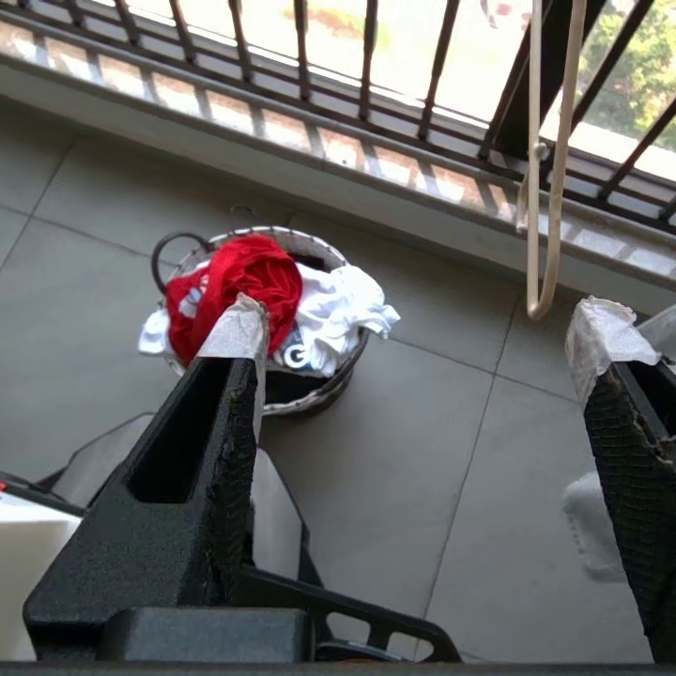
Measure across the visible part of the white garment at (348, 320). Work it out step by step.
True size ≈ 16.9 cm
Edges: (296, 317), (391, 324)
Apparent size = √((391 − 296)² + (324 − 317)²) = 95 px
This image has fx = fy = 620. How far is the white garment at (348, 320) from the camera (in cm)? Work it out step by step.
Distance from the camera = focal length × true size / apparent size = 620 × 16.9 / 95 = 110.3 cm
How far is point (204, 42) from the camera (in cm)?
125.4
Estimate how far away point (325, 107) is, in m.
1.255
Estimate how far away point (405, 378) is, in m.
1.378
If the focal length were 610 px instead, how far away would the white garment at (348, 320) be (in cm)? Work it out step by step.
Distance from the camera = focal length × true size / apparent size = 610 × 16.9 / 95 = 108.5 cm
